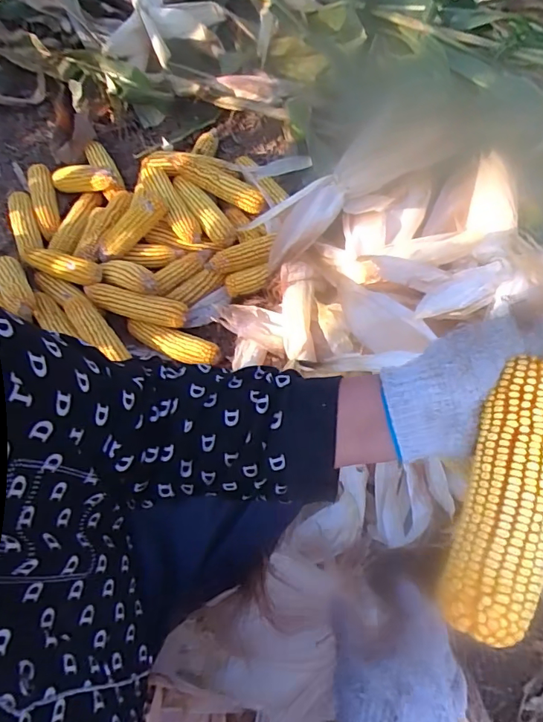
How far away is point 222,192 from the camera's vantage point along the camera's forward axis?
3.449ft

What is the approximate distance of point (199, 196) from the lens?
1053 mm

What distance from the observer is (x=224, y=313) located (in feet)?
3.032

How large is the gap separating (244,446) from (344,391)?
86mm

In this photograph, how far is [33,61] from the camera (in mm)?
1301

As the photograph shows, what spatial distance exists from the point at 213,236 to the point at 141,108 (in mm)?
470

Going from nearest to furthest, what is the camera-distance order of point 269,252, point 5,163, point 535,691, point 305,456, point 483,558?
point 483,558
point 305,456
point 535,691
point 269,252
point 5,163

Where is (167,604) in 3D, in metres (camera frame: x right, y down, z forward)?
(-0.103, 0.243, 0.486)

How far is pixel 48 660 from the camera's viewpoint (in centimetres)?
28.0

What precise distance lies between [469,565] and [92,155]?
3.967ft

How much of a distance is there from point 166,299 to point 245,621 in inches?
24.86

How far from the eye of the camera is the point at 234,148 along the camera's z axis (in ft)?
3.814

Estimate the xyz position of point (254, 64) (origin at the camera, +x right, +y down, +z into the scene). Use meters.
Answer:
(-0.039, -0.692, 1.147)

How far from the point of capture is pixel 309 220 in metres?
0.930

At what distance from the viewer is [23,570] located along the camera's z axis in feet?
0.922

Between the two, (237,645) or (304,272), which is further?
(304,272)

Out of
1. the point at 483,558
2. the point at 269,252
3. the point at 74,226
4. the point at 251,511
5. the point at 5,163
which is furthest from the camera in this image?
the point at 5,163

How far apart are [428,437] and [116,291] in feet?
2.602

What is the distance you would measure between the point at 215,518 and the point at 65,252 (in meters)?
0.792

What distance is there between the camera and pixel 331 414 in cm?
35.1

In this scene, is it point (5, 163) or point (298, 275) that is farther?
point (5, 163)

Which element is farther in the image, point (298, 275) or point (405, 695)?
point (298, 275)

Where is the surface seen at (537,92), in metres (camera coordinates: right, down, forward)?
(0.533, -0.539, 0.977)
